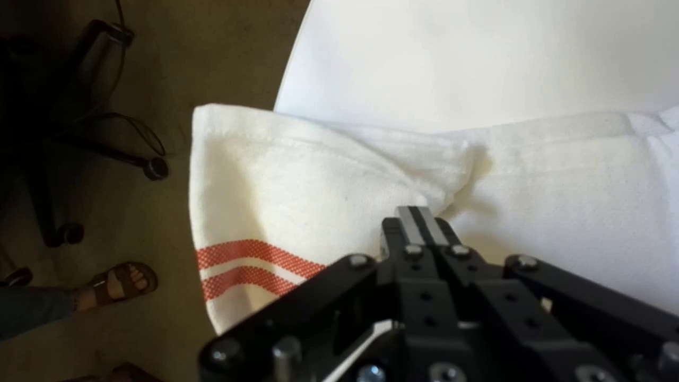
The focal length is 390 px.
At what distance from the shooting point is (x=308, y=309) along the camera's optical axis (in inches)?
3.92

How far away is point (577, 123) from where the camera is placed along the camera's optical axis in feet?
0.564

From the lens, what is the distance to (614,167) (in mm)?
167

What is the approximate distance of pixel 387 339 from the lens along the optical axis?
0.307ft

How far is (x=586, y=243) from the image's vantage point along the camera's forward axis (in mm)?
171

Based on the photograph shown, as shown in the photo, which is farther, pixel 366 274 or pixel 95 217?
pixel 95 217

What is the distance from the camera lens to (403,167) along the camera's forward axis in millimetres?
189

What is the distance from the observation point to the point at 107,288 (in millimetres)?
1268

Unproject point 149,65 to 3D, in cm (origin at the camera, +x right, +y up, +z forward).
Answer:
(-62.7, 41.6, 128.9)

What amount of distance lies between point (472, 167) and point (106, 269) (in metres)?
1.520

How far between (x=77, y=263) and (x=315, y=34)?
1.582 m

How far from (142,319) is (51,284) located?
0.444m

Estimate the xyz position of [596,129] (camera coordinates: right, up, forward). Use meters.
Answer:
(0.112, 0.027, 0.169)

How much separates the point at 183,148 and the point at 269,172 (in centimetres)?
116.7

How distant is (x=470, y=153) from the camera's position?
7.15 inches

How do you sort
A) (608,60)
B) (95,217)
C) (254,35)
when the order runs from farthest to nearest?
1. (95,217)
2. (254,35)
3. (608,60)

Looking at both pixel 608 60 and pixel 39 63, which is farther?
pixel 39 63

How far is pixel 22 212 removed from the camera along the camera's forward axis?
1.518 meters

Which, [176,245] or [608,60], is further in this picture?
[176,245]

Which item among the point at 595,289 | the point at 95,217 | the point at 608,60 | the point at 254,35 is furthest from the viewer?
the point at 95,217

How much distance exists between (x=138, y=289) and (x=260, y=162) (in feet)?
4.188

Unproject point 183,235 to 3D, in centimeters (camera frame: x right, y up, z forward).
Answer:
(-50.8, -14.5, 127.5)

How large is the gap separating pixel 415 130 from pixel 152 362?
4.784 ft
